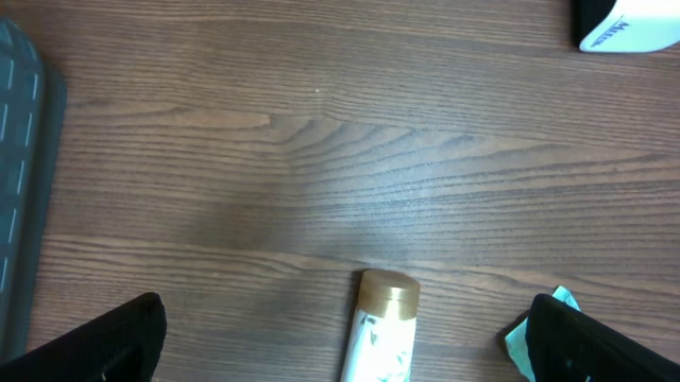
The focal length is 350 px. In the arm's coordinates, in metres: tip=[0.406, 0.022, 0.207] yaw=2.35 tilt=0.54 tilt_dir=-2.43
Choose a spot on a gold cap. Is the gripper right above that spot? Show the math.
Gold cap: at (388, 290)
Going straight down, the gripper lands at: (329, 249)
Gap right in the image: about 0.044 m
Gap up in the image: about -0.027 m
Image right, in the arm's axes = (cos(yaw), sin(yaw)) = (cos(2.35), sin(2.35)) = (-0.703, 0.711)
Image up, in the arm's axes = (-sin(yaw), cos(yaw)) = (-0.711, -0.703)
Move = gap right * image right + gap up * image up = 0.044 * (-0.703, 0.711) + (-0.027) * (-0.711, -0.703) = (-0.012, 0.050) m
Target = tip + move = (0.406, 0.022) + (-0.012, 0.050) = (0.394, 0.072) m
Length of the move = sqrt((-0.012)^2 + 0.050^2) = 0.051 m
Lined up (within 0.02 m)? 0.051 >= 0.02, so no
